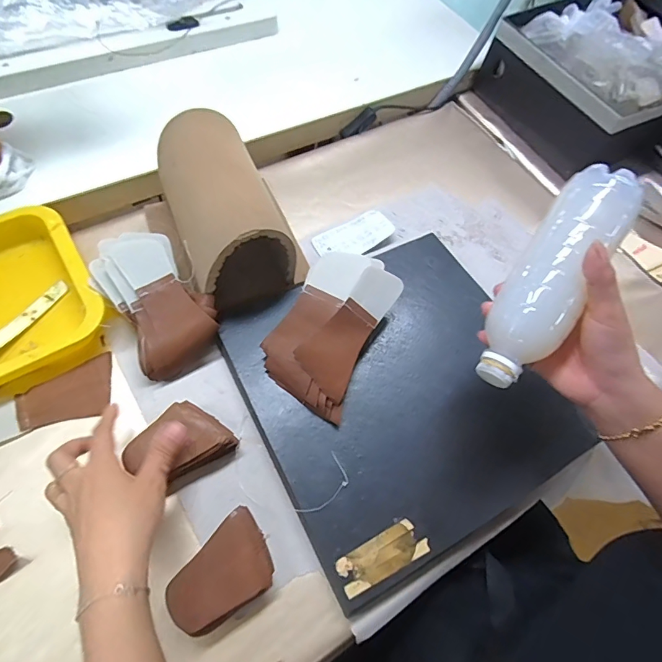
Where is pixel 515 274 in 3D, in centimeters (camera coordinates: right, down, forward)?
(14.8, -4.5, 34.4)

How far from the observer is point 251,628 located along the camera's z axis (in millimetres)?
361

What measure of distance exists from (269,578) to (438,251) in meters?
0.398

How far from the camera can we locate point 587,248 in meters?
0.323

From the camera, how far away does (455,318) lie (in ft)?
1.615

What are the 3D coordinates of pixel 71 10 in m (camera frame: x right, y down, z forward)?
(-0.361, -0.446, 0.597)

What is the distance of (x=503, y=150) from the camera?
2.207ft

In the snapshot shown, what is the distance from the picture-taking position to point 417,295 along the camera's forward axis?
1.668 feet

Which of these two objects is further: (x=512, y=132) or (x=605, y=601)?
(x=512, y=132)

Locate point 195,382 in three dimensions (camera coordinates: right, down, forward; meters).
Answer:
(-0.144, 0.054, 0.457)

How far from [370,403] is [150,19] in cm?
64.6

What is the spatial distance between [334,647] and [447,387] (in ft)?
0.847

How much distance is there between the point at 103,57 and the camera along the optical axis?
23.60 inches

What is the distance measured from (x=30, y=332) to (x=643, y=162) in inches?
34.35

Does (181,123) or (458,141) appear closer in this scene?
(181,123)

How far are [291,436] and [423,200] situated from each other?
0.384 m

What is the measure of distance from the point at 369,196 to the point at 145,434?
41.6cm

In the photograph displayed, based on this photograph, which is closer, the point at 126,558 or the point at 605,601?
the point at 605,601

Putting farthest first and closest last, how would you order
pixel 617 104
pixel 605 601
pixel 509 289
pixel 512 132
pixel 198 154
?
pixel 512 132
pixel 617 104
pixel 198 154
pixel 509 289
pixel 605 601

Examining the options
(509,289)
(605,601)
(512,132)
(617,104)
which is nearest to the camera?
(605,601)

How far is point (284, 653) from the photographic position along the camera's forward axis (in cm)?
35.7

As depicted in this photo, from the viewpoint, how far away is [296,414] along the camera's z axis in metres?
0.428

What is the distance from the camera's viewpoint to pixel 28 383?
43.5cm
